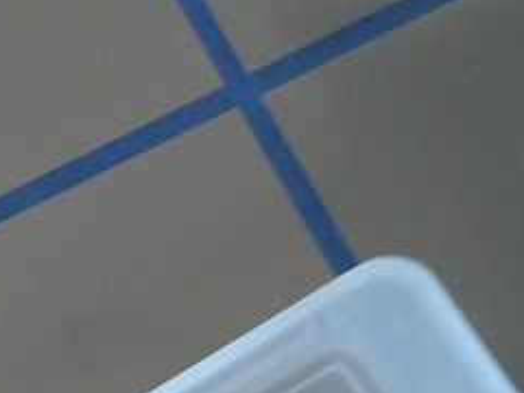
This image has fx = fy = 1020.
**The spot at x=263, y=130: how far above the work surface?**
0.0 centimetres

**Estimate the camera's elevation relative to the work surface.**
37.1 centimetres

